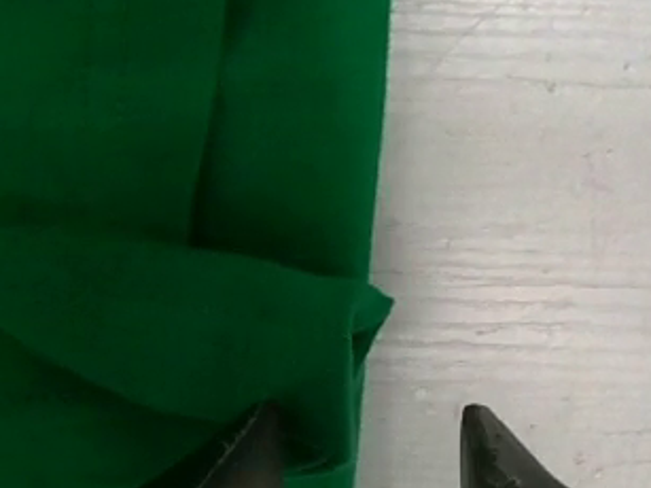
the spot at pixel (393, 102) range from camera: 16.9cm.
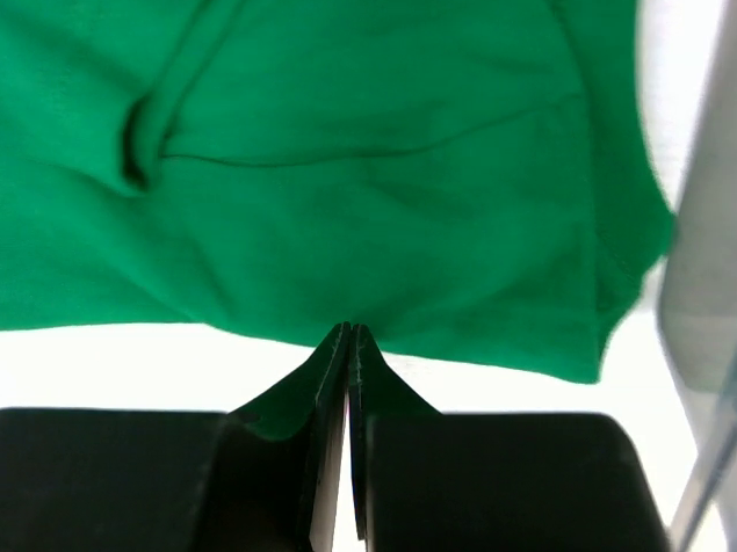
the spot at pixel (643, 53) range from camera: 11.5cm.
